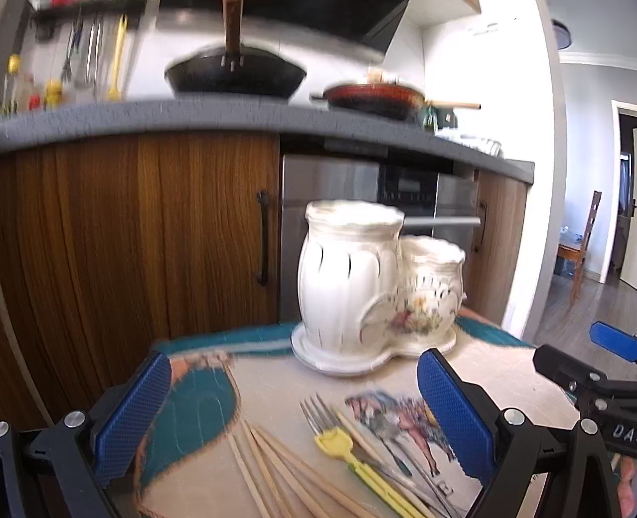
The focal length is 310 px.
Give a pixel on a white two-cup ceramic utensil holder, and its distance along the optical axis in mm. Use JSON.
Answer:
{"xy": [375, 292], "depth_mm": 240}

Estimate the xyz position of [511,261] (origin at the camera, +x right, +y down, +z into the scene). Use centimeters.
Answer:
(76.8, 0.3, 104.3)

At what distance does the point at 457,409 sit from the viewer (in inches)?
3.16

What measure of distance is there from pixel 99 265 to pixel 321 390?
0.34m

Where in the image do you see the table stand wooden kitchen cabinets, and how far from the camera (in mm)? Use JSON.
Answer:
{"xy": [121, 252], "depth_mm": 368}

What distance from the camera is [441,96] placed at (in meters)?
1.24

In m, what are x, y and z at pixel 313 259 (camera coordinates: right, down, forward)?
(-0.004, 0.000, 0.249)

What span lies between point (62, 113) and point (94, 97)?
1.970 feet

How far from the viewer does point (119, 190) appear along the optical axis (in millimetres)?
347

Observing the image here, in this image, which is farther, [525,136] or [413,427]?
[525,136]

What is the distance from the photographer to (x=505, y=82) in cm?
94.5

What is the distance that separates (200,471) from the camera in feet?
0.51

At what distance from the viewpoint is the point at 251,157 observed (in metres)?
0.44

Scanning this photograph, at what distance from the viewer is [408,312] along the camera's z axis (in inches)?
10.64

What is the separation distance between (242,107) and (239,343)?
311mm

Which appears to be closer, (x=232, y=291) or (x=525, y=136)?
(x=232, y=291)

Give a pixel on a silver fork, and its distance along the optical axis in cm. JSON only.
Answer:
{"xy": [315, 412], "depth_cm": 23.1}

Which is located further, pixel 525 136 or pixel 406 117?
pixel 525 136

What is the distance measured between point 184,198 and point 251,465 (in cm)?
35.4

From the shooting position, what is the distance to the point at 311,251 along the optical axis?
25.2 cm

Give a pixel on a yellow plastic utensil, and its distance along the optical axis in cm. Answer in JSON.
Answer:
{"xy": [334, 443], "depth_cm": 19.1}
